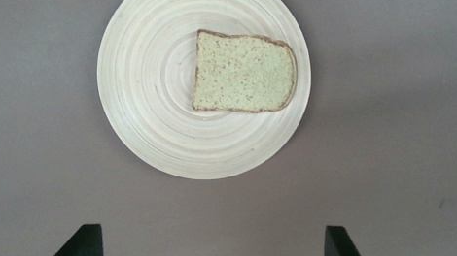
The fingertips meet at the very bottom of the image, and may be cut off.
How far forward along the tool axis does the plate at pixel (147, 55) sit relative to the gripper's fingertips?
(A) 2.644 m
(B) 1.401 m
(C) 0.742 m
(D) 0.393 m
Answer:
(D) 0.393 m
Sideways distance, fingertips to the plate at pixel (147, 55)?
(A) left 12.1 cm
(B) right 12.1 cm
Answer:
(A) left 12.1 cm
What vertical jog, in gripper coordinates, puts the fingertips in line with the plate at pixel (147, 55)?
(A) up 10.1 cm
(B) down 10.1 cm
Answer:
(A) up 10.1 cm
